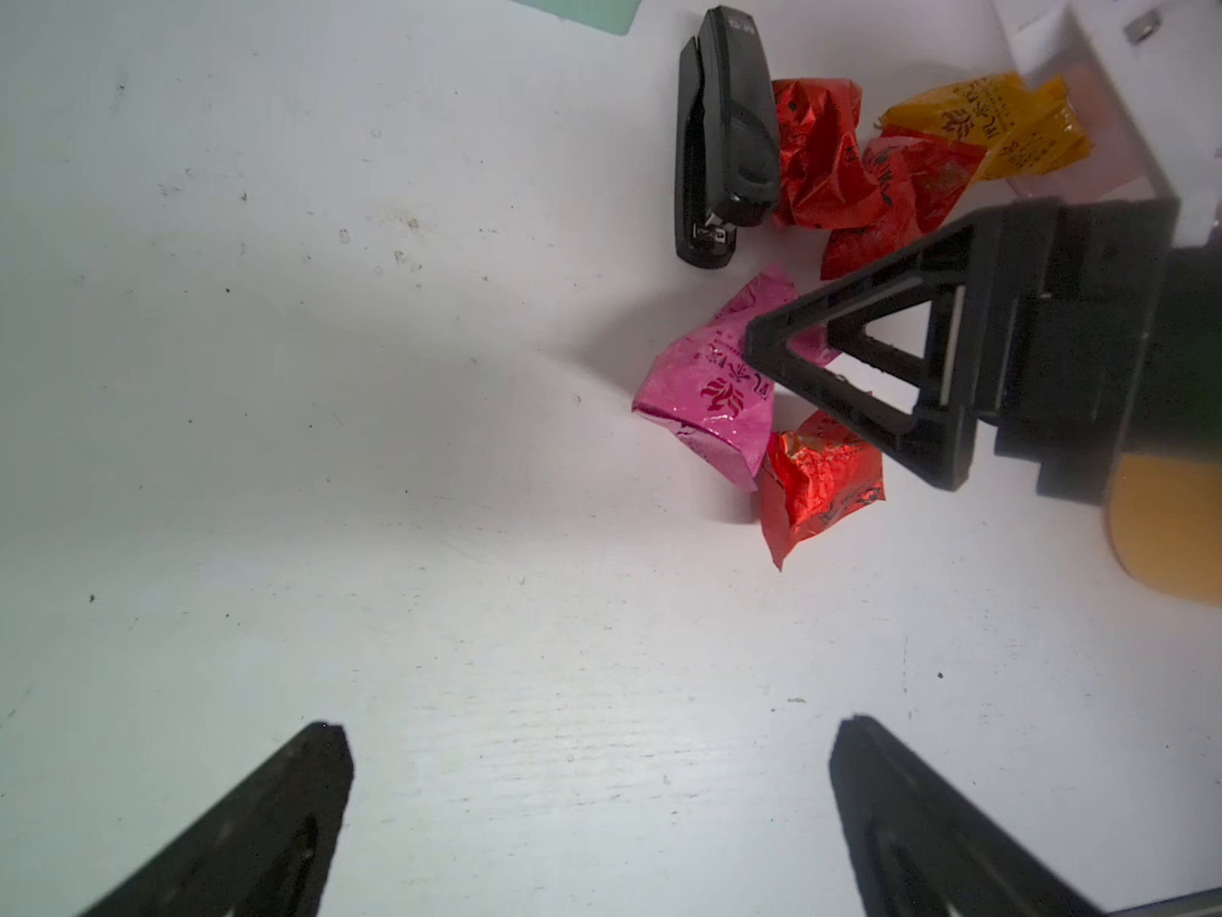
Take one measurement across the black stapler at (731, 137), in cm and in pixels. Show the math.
Physical span ≈ 5.1 cm
Opposite edges: (674, 137), (780, 137)
Apparent span = 780 - 674 = 106 px
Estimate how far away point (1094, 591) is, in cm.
31.5
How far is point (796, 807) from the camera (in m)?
0.24
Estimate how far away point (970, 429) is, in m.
0.13
